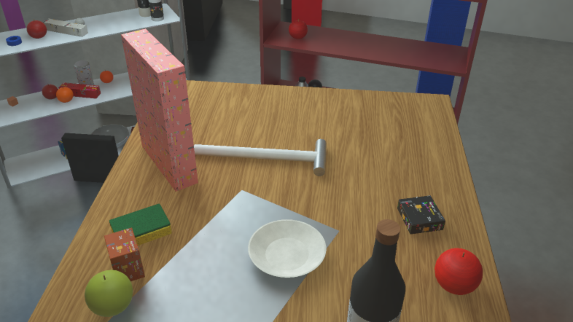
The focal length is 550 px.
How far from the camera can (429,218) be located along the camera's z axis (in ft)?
3.66

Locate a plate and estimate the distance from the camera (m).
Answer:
[286, 248], 1.077 m

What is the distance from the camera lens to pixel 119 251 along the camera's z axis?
0.98 meters

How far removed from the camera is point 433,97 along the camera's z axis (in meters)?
1.54

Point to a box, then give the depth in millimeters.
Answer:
[421,214], 1123 millimeters

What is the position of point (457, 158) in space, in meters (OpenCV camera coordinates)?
(0.411, -0.006, 1.316)

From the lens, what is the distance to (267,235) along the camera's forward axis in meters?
1.09

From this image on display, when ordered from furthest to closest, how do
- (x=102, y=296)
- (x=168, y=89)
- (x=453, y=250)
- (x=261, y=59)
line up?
(x=261, y=59) > (x=168, y=89) > (x=453, y=250) > (x=102, y=296)

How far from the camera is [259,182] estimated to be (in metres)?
1.24

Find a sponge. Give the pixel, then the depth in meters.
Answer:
(143, 224), 1.092 meters

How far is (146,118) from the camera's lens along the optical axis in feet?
3.97

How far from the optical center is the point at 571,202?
2.42 metres

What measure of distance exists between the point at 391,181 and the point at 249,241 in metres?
0.38

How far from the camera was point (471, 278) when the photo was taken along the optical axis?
3.118ft

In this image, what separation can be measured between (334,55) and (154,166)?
3.732 ft

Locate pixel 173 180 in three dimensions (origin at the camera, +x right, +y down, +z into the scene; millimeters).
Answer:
(-246, 42, 1198)

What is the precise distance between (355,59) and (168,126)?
1243 millimetres

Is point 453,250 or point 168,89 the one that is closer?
point 453,250

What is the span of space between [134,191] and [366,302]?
650mm

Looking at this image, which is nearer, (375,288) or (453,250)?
(375,288)
